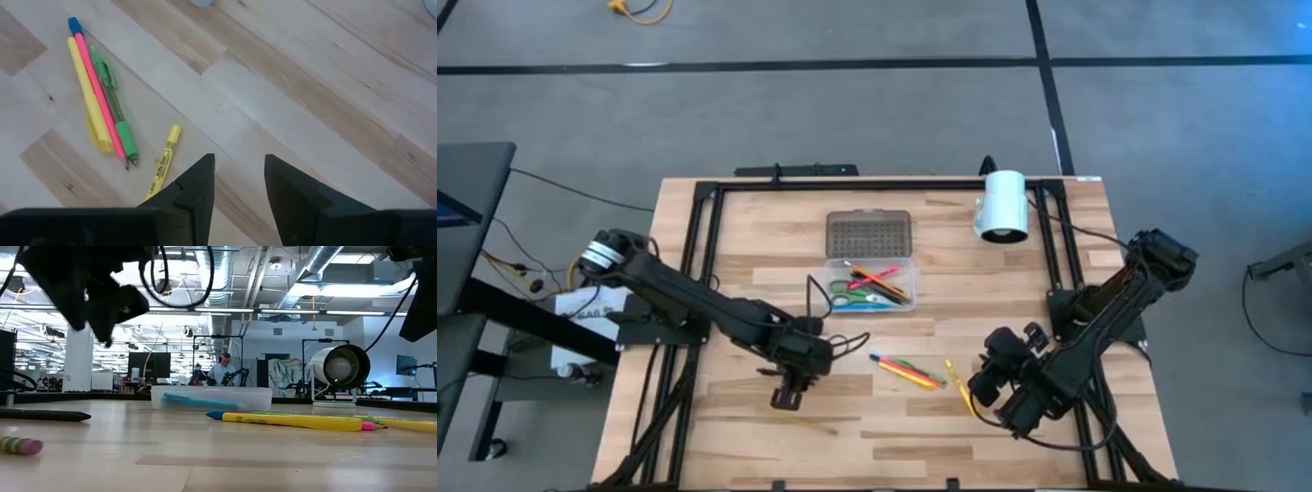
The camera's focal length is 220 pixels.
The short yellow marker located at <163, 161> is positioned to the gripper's left.
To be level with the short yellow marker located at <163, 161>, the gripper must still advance 0.084 meters.
